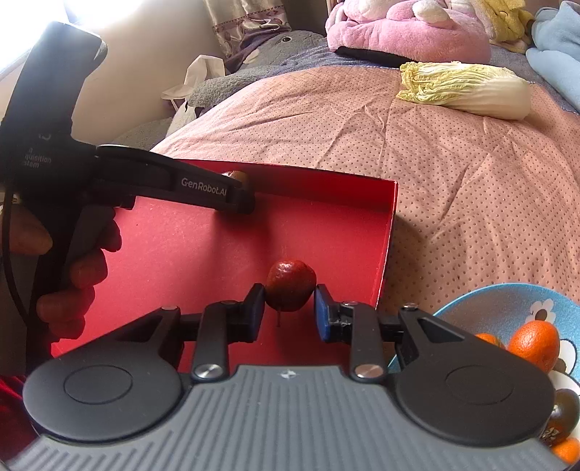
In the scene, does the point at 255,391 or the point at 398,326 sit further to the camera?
the point at 398,326

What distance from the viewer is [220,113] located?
1.319 ft

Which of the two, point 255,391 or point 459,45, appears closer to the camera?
point 255,391

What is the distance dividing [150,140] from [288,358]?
1.04 m

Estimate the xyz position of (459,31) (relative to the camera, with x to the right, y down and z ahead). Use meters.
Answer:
(0.294, -0.339, 0.303)

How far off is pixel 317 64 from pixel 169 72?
0.99 m

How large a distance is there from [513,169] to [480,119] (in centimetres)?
11.6

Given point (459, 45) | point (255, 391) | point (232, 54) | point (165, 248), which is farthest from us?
point (232, 54)

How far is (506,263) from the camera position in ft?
0.52

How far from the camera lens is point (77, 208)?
107mm

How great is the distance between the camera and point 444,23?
30.4 centimetres

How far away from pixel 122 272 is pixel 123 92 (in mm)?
1150

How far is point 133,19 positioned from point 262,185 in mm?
1306

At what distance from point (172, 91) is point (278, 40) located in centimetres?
57.2

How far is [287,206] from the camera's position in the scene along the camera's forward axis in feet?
0.78

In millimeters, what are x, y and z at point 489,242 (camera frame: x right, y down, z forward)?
(159, 12, 173)

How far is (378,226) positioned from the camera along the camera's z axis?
0.682 ft

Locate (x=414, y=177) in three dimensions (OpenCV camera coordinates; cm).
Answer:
(12.0, -4.8, 23.9)

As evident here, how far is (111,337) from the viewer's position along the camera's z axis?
0.06m

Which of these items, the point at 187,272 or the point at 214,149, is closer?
the point at 187,272

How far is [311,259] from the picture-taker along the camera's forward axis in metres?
0.20

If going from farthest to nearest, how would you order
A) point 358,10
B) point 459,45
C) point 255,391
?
point 358,10 → point 459,45 → point 255,391

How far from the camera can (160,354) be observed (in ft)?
0.20
